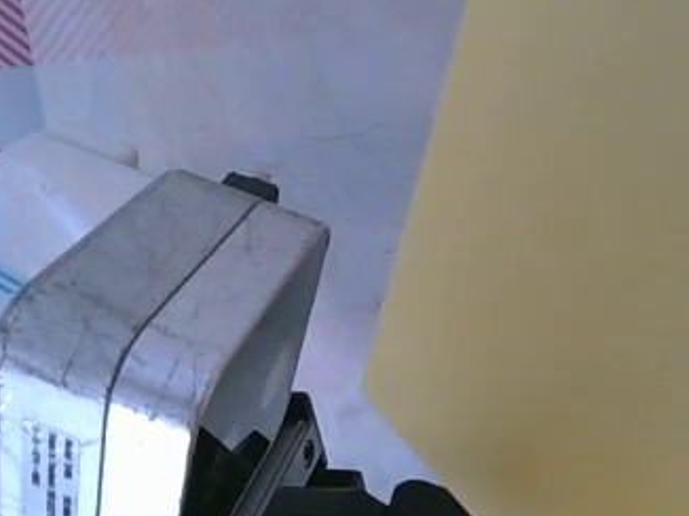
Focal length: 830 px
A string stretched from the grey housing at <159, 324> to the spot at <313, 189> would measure 16.7 cm.
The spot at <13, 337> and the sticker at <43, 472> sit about 1.6 cm from each other.
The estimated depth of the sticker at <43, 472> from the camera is 9.3 cm.
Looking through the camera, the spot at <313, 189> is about 25.4 cm away.
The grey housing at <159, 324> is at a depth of 8.9 cm.
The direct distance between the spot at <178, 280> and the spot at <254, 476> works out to 7.0 cm.
